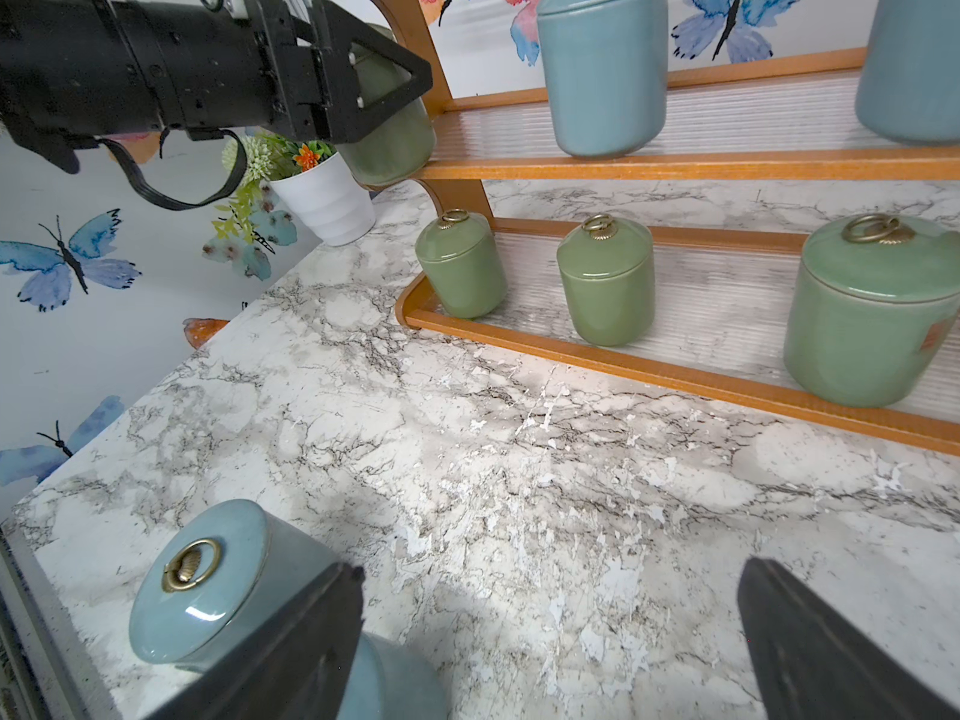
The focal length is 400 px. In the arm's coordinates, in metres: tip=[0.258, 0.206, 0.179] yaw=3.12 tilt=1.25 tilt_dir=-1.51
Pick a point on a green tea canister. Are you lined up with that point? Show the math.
Green tea canister: pixel (888, 273)
Where the gripper would land if lowered straight down: (627, 699)
Error right in the picture ≈ 0.163 m
Error up in the picture ≈ 0.145 m
Picture right, in the arm's axes = (cos(yaw), sin(yaw)) = (cos(3.12), sin(3.12)) = (-1.000, 0.022)
Picture up, in the arm's axes = (-sin(yaw), cos(yaw)) = (-0.022, -1.000)
Move = error right × picture right + error up × picture up = 0.163 × (-1.000, 0.022) + 0.145 × (-0.022, -1.000) = (-0.166, -0.141) m
New position = tip + move = (0.258, 0.206) + (-0.166, -0.141) = (0.092, 0.065) m
Distance to move = √((-0.166)² + (-0.141)²) = 0.218 m
Lined up (within 0.02 m)? 0.218 ≥ 0.02, so no
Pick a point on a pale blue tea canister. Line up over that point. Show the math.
Pale blue tea canister: pixel (236, 563)
Where the gripper would land if lowered straight down: (627, 699)
Error right in the picture ≈ -0.196 m
Error up in the picture ≈ 0.048 m
Picture right, in the arm's axes = (cos(yaw), sin(yaw)) = (cos(3.12), sin(3.12)) = (-1.000, 0.022)
Picture up, in the arm's axes = (-sin(yaw), cos(yaw)) = (-0.022, -1.000)
Move = error right × picture right + error up × picture up = -0.196 × (-1.000, 0.022) + 0.048 × (-0.022, -1.000) = (0.195, -0.052) m
New position = tip + move = (0.258, 0.206) + (0.195, -0.052) = (0.453, 0.154) m
Distance to move = √(0.195² + (-0.052)²) = 0.202 m
Lined up already (within 0.02 m)? 0.202 ≥ 0.02, so no
